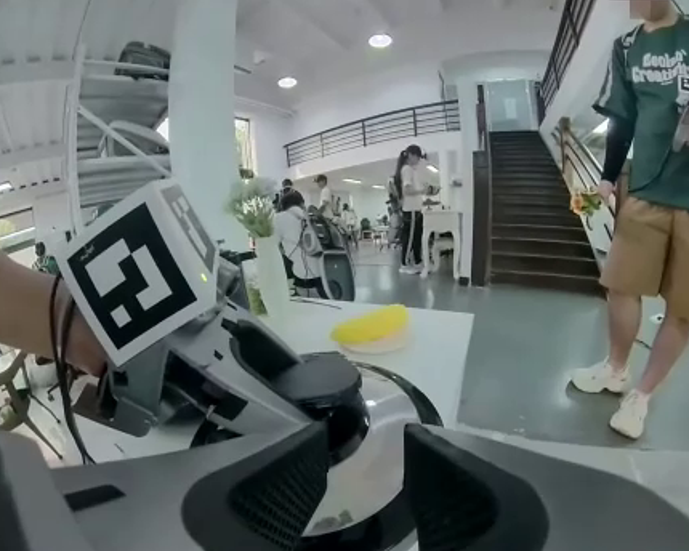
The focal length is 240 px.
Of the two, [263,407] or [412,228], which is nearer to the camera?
[263,407]

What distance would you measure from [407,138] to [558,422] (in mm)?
6523

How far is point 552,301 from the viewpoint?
1.59m

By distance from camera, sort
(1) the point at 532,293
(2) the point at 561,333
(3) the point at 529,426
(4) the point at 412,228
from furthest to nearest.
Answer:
(4) the point at 412,228 → (1) the point at 532,293 → (2) the point at 561,333 → (3) the point at 529,426

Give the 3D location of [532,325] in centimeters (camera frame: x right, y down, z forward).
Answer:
(124.8, 30.9, 131.7)

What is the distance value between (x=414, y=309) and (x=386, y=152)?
21.166ft

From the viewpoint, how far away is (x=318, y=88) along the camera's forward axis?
628.1 centimetres

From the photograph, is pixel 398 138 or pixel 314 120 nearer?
pixel 398 138

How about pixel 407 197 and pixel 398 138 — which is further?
pixel 398 138

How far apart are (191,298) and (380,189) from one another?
686.7 cm

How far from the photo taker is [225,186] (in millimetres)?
1065

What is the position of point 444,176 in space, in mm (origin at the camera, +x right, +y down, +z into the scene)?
(2376, -2444, 5484)

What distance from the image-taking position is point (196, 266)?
0.11m

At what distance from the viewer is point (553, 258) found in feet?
6.48

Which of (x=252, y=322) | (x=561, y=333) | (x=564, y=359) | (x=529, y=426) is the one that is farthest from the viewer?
(x=561, y=333)

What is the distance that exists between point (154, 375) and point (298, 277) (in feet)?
5.80

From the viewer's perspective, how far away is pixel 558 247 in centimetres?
206.0

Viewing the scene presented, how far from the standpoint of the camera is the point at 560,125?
8.959ft

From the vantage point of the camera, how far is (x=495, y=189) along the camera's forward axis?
3.14 m

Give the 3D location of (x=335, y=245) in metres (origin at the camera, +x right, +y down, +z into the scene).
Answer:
(-0.070, -0.235, 1.924)

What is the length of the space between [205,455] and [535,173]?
180.97 inches

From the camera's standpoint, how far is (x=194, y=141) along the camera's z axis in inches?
36.85

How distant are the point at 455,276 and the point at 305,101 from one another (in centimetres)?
703.3
